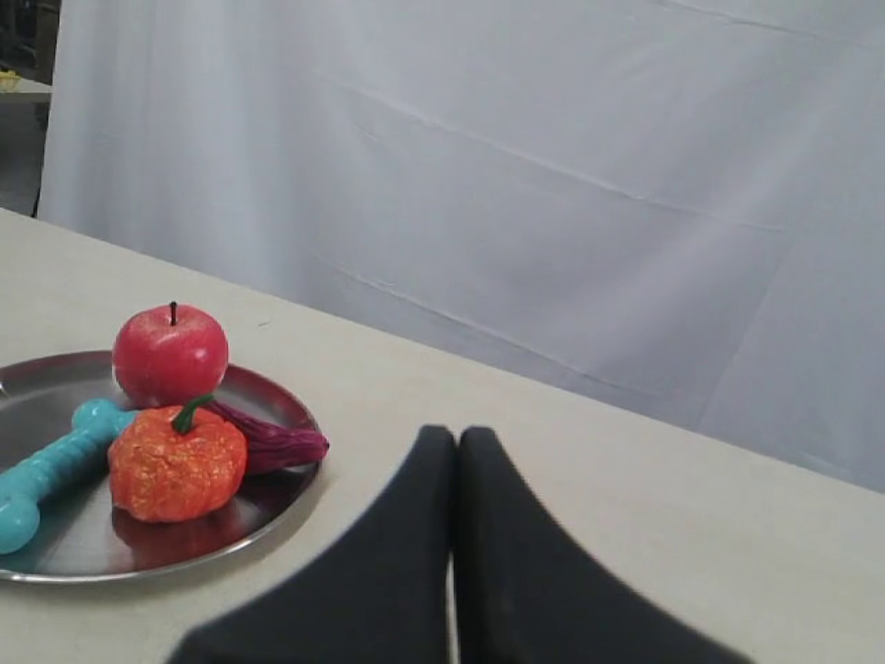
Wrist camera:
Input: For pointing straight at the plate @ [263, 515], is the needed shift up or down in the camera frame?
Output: down
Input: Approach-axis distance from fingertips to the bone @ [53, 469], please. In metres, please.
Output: 0.254
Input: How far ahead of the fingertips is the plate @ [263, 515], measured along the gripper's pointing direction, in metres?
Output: 0.259
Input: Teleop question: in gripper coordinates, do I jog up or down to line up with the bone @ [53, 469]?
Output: down
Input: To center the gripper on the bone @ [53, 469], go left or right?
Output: left
